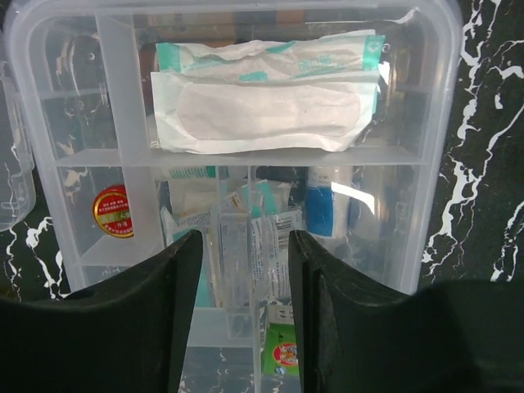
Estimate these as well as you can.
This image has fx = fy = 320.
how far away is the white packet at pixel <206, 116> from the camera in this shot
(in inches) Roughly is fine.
5in
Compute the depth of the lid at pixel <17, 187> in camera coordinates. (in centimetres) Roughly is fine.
27cm
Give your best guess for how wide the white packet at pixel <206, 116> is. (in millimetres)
26mm
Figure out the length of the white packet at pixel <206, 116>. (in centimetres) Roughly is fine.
9cm
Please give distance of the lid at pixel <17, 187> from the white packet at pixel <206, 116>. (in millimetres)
235mm
